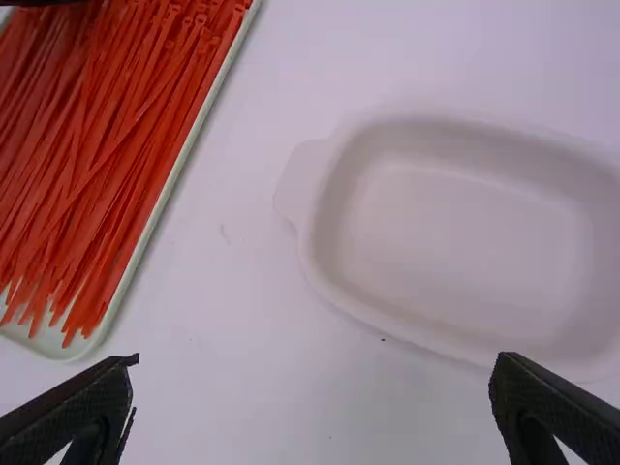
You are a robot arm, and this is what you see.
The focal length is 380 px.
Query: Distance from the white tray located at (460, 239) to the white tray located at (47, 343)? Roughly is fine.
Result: 31 cm.
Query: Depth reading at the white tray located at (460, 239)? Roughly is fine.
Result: 26 cm.
